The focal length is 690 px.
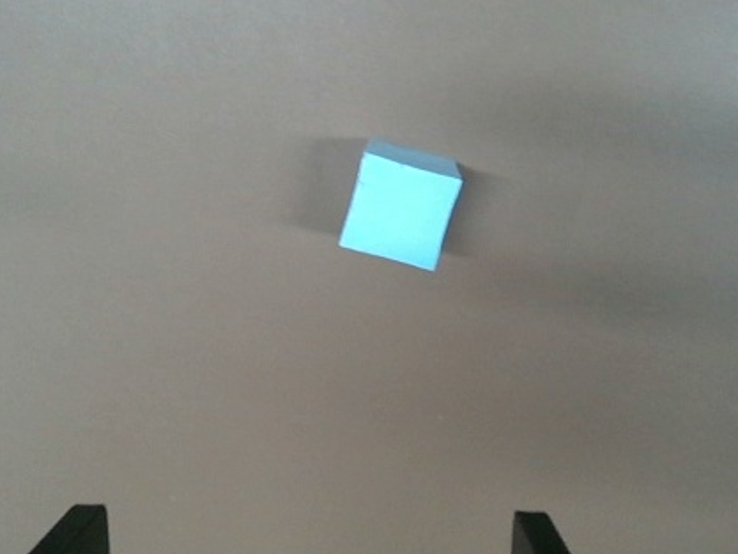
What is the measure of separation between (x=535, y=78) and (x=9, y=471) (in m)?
0.51

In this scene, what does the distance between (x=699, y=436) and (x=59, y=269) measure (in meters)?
0.49

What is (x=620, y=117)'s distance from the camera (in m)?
0.45

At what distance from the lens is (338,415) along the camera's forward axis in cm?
52.5

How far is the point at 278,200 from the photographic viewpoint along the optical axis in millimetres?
473

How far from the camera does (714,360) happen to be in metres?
0.50

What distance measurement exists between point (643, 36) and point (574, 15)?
0.04 metres

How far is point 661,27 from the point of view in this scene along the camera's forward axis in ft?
1.40

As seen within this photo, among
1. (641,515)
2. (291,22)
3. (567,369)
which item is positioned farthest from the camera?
(641,515)

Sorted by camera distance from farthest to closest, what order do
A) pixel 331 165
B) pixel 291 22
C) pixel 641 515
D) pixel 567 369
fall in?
1. pixel 641 515
2. pixel 567 369
3. pixel 331 165
4. pixel 291 22

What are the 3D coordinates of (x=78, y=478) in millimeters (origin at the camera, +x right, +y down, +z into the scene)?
(-241, 167, 557)

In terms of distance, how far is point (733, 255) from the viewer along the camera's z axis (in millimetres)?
470

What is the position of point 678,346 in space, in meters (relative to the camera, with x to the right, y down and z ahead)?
(0.222, 0.050, 0.493)

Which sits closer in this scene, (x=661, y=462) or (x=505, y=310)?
(x=505, y=310)

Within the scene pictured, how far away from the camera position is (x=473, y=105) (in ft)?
1.47

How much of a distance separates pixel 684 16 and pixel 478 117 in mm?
136

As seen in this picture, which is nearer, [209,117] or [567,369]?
[209,117]

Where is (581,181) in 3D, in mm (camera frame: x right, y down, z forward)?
(141, -63, 459)

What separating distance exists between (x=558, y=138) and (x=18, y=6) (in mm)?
360

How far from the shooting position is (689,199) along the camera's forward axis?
1.509ft

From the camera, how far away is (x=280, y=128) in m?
0.46

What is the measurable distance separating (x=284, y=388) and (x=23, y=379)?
8.14 inches

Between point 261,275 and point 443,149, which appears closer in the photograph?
point 443,149
